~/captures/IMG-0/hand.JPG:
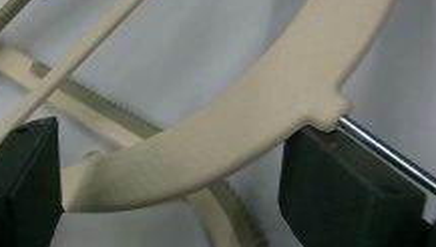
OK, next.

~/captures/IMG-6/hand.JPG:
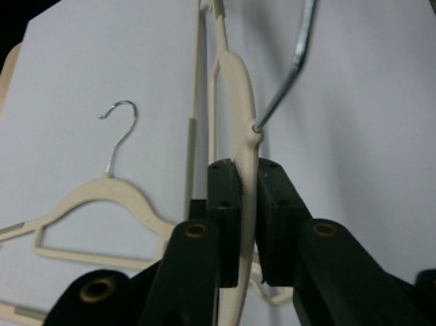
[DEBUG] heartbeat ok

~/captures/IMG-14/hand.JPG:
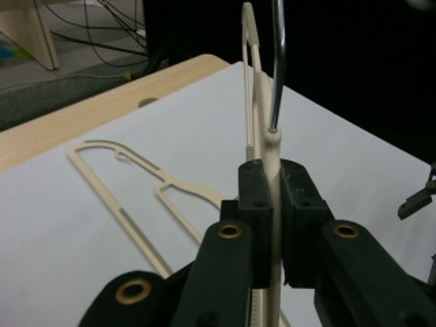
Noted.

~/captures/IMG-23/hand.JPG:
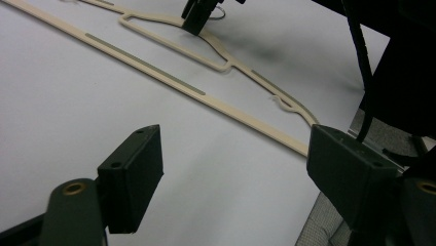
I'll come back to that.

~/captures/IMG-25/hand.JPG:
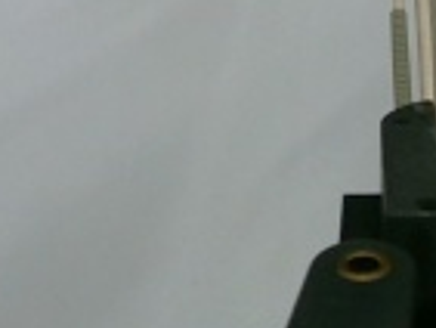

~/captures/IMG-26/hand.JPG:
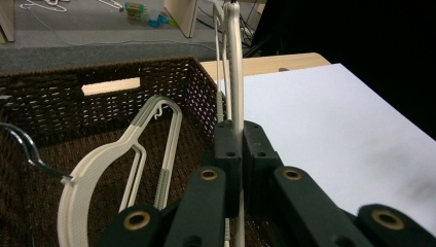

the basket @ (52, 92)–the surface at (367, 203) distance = 0.55 m
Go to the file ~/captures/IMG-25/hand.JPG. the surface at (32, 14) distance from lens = 0.42 m
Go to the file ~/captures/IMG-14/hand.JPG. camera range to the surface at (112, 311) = 0.05 m
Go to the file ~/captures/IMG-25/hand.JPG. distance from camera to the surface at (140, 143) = 0.38 m
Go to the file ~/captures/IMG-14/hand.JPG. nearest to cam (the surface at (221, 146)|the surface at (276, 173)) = The surface at (276, 173)
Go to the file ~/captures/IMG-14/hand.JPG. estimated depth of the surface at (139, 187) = 0.41 m
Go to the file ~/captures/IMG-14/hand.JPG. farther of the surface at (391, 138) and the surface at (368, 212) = The surface at (391, 138)
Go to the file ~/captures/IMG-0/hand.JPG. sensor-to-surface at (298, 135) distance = 0.09 m
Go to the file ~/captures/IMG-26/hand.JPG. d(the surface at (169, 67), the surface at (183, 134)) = 0.12 m
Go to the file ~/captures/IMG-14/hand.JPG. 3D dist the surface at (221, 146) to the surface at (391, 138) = 0.74 m
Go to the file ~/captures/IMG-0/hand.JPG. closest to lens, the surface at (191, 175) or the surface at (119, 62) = The surface at (191, 175)
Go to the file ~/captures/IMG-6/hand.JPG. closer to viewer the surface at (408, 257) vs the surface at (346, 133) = The surface at (408, 257)
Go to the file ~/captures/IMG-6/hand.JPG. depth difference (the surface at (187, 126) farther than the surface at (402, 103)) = 0.07 m
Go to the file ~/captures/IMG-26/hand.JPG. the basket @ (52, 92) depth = 0.29 m
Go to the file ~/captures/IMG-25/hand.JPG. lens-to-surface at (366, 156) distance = 0.38 m
